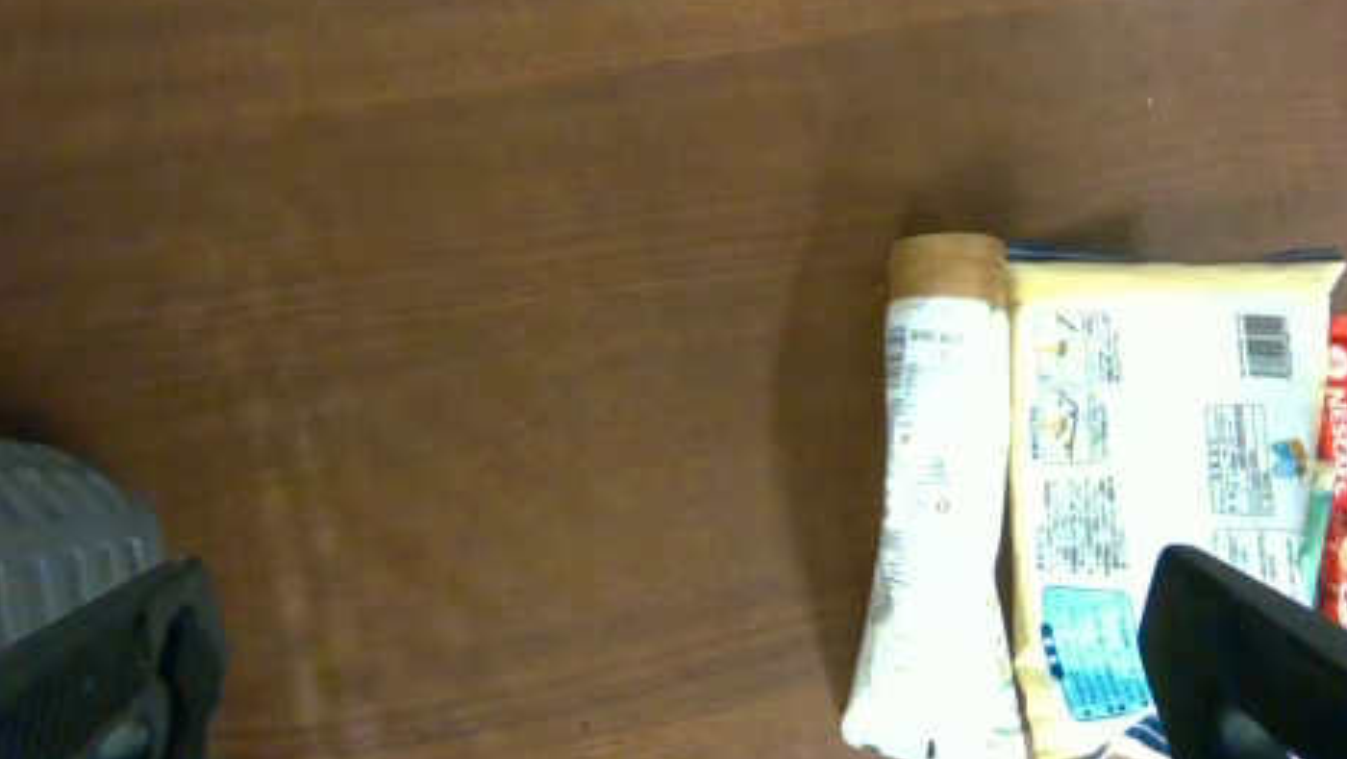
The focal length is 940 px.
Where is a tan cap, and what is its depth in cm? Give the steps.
Position in the image: (947, 266)
Opposite edges: (889, 269), (1002, 269)
Span in pixels = 1002 − 889 = 113 px
Actual span ≈ 4.4 cm
Depth = focal length × actual span ÷ span in pixels = 940 × 4.4 ÷ 113 = 36.6 cm
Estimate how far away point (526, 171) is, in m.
0.419
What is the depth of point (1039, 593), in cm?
36.0
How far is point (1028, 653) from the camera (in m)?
0.360
